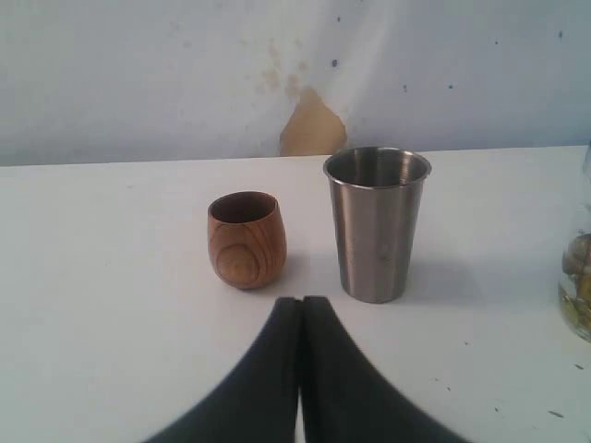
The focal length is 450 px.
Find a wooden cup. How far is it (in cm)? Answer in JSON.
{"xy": [245, 223], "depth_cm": 39.2}
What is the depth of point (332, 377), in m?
0.078
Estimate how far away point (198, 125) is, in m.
0.716
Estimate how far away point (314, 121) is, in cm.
71.0
